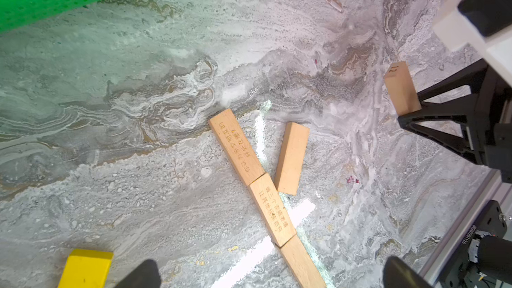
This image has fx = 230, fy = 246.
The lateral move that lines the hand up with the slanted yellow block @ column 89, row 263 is one hundred forty-six millimetres left.
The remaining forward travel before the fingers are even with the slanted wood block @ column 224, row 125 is one hundred fifty-one millimetres.
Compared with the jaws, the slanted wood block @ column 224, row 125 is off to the left.
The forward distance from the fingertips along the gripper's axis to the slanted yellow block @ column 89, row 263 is sixty millimetres.
